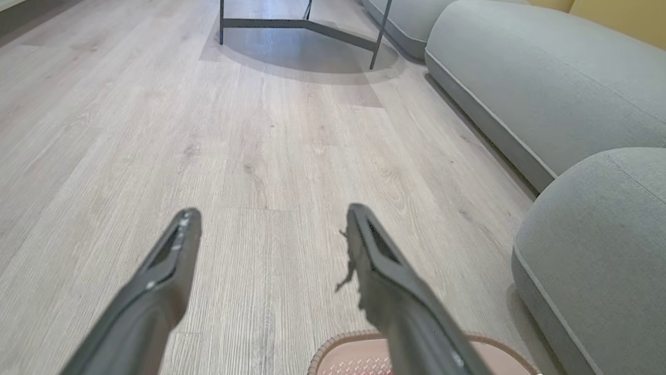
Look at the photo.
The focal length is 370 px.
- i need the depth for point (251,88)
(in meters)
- 1.348 m
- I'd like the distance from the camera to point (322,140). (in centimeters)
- 114.1 cm
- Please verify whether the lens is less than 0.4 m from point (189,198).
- No
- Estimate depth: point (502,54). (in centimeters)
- 123.6 cm
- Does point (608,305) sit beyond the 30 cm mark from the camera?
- Yes
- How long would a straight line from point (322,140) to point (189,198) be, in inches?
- 18.5 in
